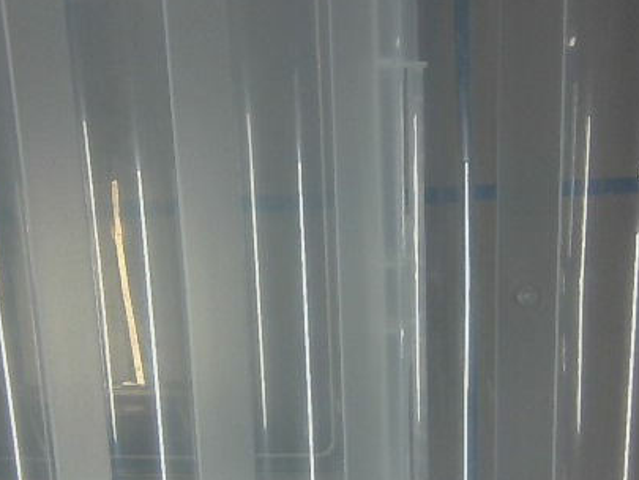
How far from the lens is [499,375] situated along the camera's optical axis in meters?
0.475

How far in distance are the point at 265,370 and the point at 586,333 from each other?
211mm

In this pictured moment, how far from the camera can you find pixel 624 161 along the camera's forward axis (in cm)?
44.2

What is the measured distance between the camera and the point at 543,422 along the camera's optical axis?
1.568 feet

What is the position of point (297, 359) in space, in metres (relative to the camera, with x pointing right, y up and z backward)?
(-0.014, -0.078, -0.482)

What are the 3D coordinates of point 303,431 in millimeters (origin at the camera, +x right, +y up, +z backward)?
(-10, -129, -491)

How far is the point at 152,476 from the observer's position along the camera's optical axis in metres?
0.497

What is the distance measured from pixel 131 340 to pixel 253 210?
0.381ft

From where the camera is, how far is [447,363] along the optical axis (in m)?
0.476

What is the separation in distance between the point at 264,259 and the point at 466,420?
0.564 feet

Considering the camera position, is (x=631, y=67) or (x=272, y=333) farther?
(x=272, y=333)

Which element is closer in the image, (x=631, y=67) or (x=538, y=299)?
(x=631, y=67)

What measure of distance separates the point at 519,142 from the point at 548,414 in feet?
0.595

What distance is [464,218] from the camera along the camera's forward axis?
18.00 inches

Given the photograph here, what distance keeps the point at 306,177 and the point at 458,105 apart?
104 mm

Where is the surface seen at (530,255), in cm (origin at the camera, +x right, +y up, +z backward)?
(13.5, -1.0, -45.8)

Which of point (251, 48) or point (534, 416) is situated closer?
point (251, 48)

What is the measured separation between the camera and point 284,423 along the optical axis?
0.491 meters

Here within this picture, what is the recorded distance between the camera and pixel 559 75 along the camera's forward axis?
43.6cm

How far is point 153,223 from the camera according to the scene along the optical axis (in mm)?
468

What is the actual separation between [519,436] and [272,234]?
21.3 cm
